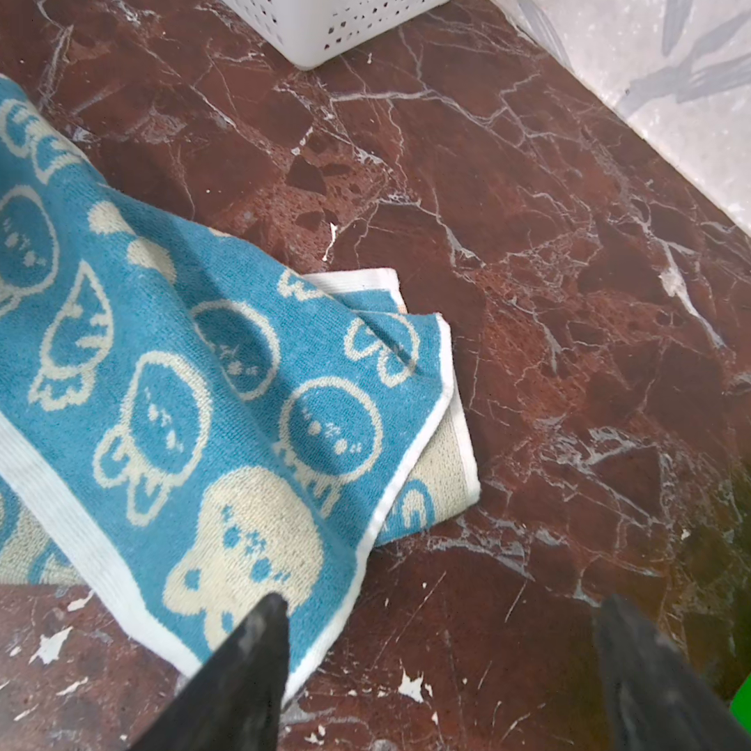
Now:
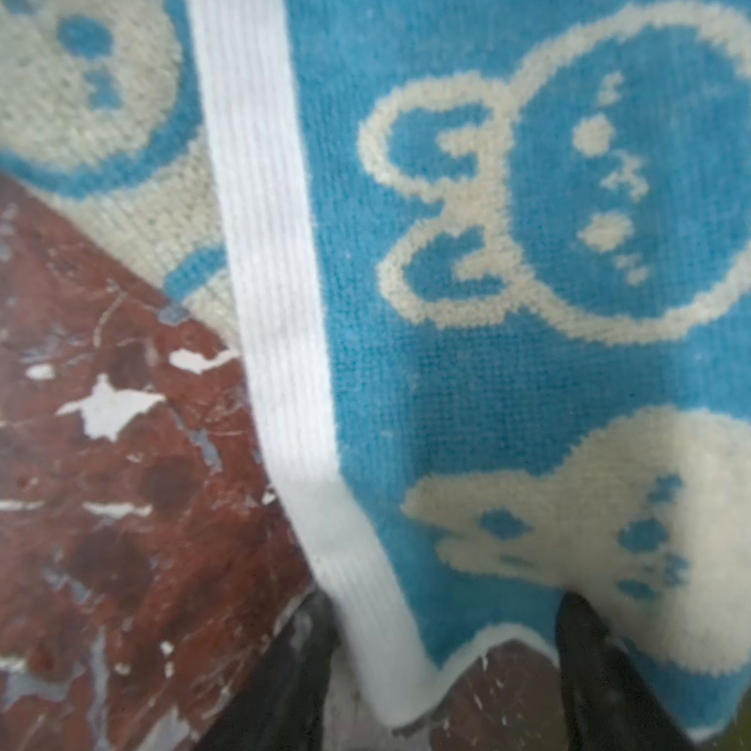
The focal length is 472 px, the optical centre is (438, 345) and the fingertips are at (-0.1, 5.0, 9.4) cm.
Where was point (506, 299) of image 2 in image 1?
[164, 489]
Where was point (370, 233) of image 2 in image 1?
[117, 507]
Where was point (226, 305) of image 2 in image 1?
[65, 572]
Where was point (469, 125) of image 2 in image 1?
[118, 446]
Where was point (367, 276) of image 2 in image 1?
[125, 523]
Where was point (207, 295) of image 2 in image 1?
[48, 572]
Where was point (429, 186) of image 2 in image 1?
[122, 475]
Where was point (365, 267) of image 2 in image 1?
[122, 520]
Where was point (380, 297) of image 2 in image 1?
[133, 526]
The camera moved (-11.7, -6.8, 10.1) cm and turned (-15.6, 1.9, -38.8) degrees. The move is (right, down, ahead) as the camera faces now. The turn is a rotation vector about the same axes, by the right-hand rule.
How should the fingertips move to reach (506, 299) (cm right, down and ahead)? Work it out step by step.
Same point in image 1: (164, 489)
Lens distortion: small
Corrected for the turn = (164, 489) rotated by (15.6, -1.9, 38.8) degrees = (153, 155)
Shift in x = 153 - 506 = -353 px
Pixels from centre = 153 - 438 = -285 px
Depth = (focal length × move right - pixels from centre × move ahead) / shift = (472 × (-11.7) - (-285) × 10.1) / (-353) = (-5522.4 - (-2878.5)) / (-353) = -2643.9 / (-353) = 7.5 cm
Right of the camera = (x - centre x) × depth / focal length = (506 - 438) × 7.5 / 472 = 1.1 cm
Down from the camera = (y - centre y) × depth / focal length = (299 - 345) × 7.5 / 472 = -0.7 cm
From the fingertips = (right, down, depth) - fingertips = (1.1, -0.7, 7.5) - (-0.1, 5.0, 9.4) = (1.2, -5.7, -1.9) cm
If I closed now, would that point be between the fingertips? no
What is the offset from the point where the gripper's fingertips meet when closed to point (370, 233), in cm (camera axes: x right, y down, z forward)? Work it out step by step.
Same point in image 1: (117, 507)
Lens distortion: small
Corrected for the turn = (117, 507) rotated by (15.6, -1.9, 38.8) degrees = (102, 139)
Shift in x = 102 - 370 = -268 px
Pixels from centre = 102 - 438 = -336 px
Depth = (focal length × move right - pixels from centre × move ahead) / shift = (472 × (-11.7) - (-336) × 10.1) / (-268) = (-5522.4 - (-3393.6)) / (-268) = -2128.8 / (-268) = 7.9 cm
Right of the camera = (x - centre x) × depth / focal length = (370 - 438) × 7.9 / 472 = -1.1 cm
Down from the camera = (y - centre y) × depth / focal length = (233 - 345) × 7.9 / 472 = -1.9 cm
From the fingertips = (right, down, depth) - fingertips = (-1.1, -1.9, 7.9) - (-0.1, 5.0, 9.4) = (-1.0, -6.9, -1.5) cm
If I closed now, would that point be between the fingertips? no
